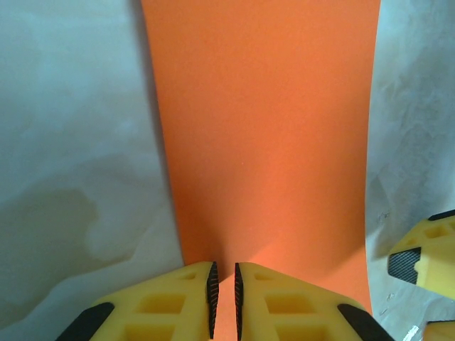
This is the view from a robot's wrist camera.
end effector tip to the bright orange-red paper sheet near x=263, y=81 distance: 6.5 cm
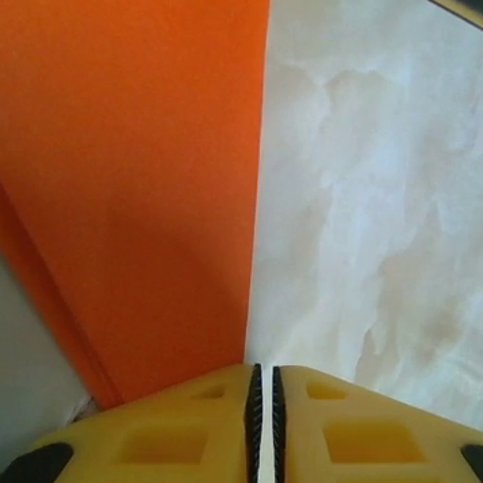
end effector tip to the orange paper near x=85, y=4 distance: 6.9 cm
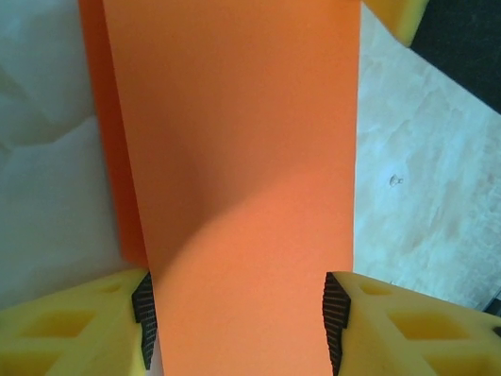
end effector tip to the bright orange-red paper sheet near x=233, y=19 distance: 6.9 cm
